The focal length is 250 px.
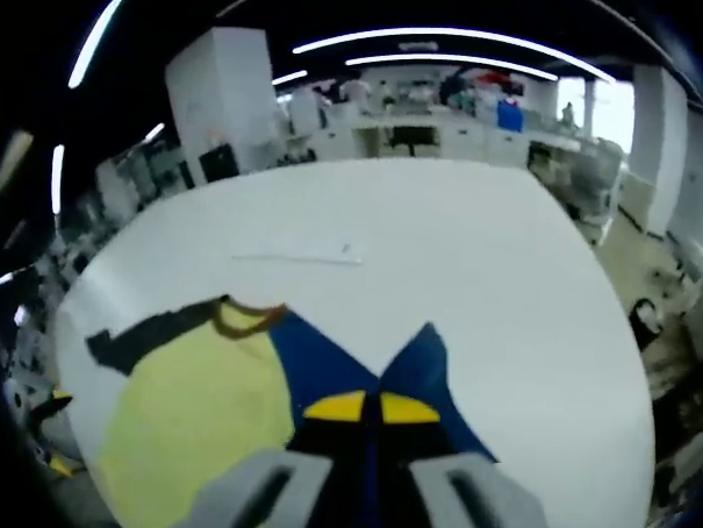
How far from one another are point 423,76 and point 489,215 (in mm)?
6280

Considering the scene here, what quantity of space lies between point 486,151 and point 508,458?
2.24 m

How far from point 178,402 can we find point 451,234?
1.646 ft

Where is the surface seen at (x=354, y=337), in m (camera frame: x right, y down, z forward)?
(0.004, 0.086, 0.275)

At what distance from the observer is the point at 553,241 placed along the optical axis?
350mm

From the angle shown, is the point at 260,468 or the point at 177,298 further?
the point at 177,298

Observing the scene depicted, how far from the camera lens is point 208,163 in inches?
88.66

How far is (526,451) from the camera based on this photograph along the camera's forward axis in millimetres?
128

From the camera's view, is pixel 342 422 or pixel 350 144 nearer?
pixel 342 422

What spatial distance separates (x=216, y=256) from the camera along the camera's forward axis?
0.48 m

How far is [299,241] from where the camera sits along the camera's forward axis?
1.532ft

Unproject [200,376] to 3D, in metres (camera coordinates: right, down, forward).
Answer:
(-0.199, 0.140, 0.248)

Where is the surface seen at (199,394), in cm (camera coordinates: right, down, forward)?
(-19.2, 15.6, 22.7)

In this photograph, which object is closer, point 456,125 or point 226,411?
point 226,411

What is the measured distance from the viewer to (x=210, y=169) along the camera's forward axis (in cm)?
229.4

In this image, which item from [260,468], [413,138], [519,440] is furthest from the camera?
[413,138]

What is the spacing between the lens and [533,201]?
1.570 feet

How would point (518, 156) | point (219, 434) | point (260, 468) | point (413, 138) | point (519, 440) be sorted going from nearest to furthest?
point (260, 468) < point (519, 440) < point (219, 434) < point (518, 156) < point (413, 138)

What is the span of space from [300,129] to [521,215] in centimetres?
230.2

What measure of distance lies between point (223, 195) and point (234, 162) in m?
1.89

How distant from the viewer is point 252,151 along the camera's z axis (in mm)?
2519

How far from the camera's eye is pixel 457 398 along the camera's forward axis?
0.19m

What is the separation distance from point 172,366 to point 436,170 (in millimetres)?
808
